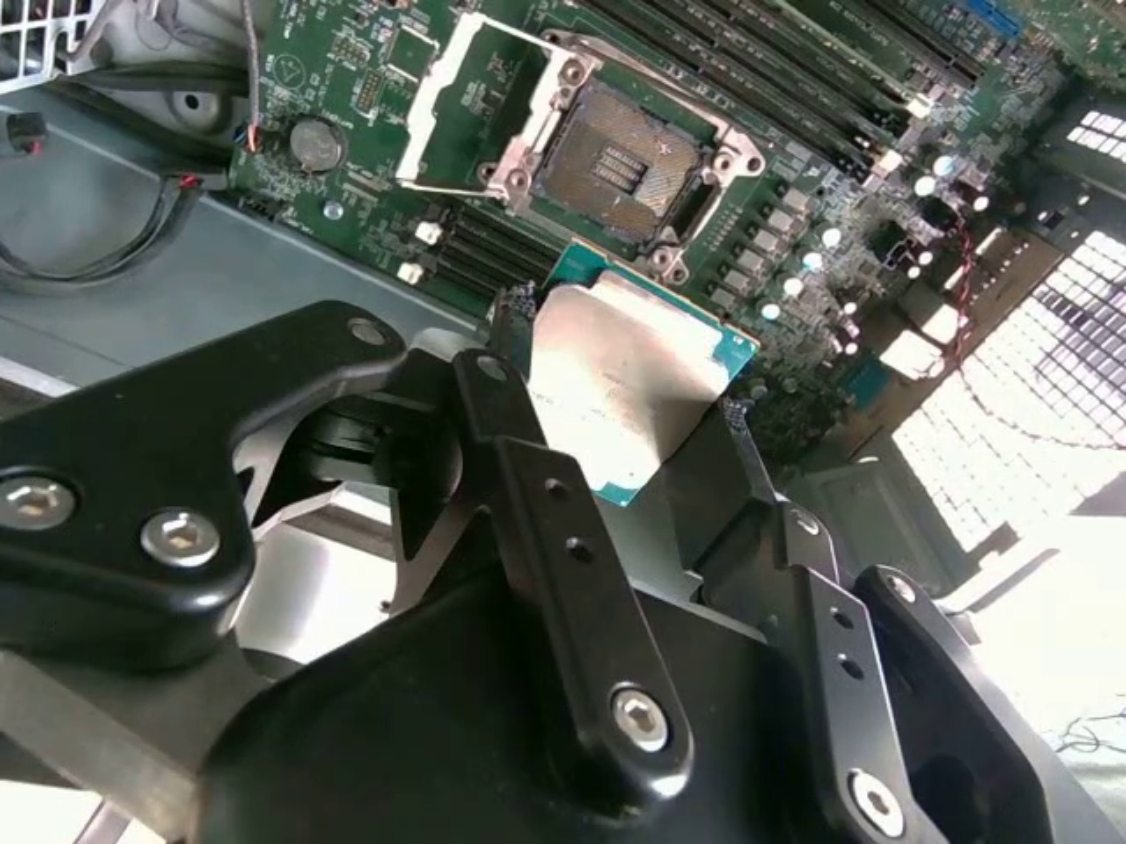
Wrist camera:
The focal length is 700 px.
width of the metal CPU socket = 2 inches
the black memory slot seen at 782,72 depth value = 10 inches
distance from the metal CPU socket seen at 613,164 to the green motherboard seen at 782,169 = 3 inches
